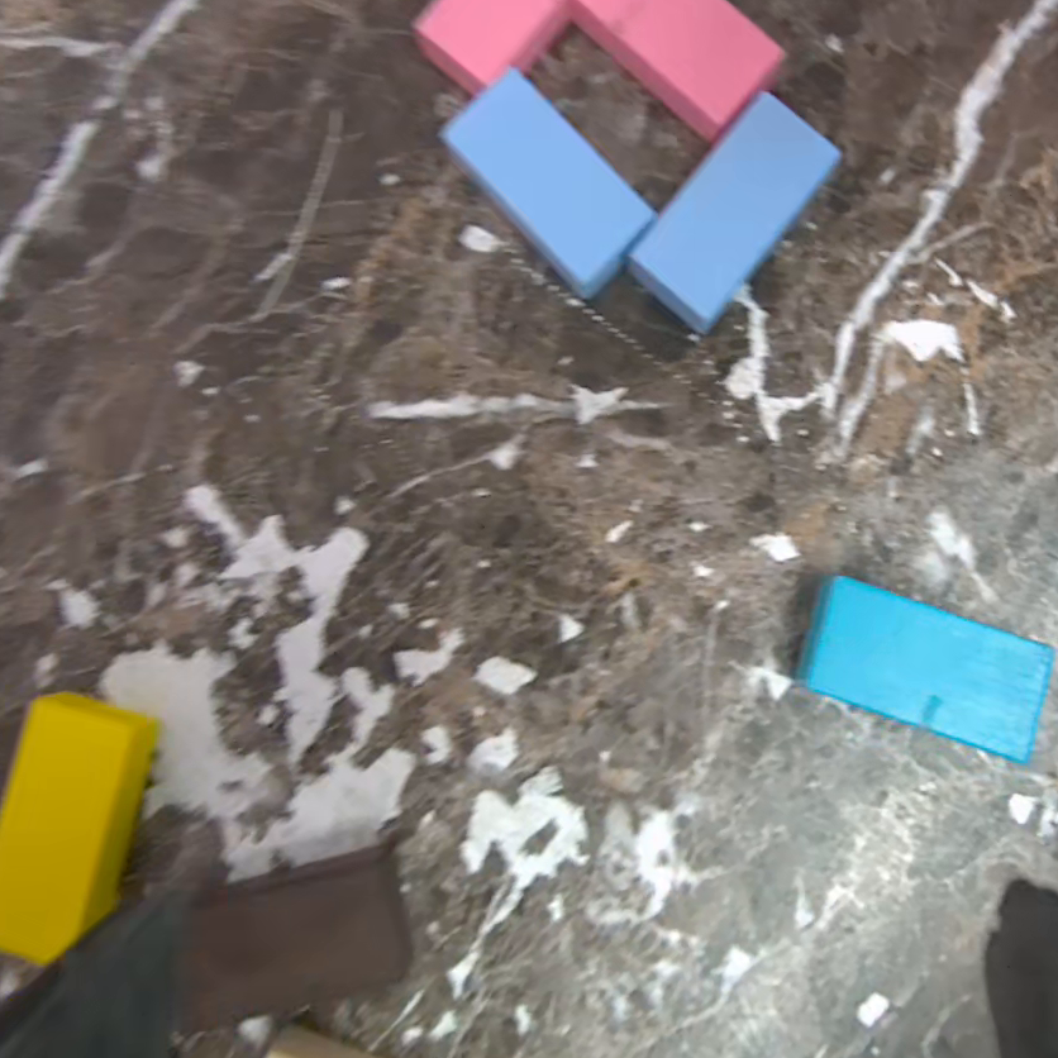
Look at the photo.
### How wide must the gripper open to fit around the light blue block at (x=575, y=209) (mm)?
About 31 millimetres across.

### Could you tell me how long the light blue block at (x=575, y=209) is in the real world (mm)?
Probably 61 millimetres.

### So how far away from us is the pink block at (x=499, y=14) in this picture (mm)?
It's roughly 251 millimetres from the lens.

### Find the depth of the light blue block at (x=575, y=209). In mm, please.
The light blue block at (x=575, y=209) sits about 243 millimetres away.

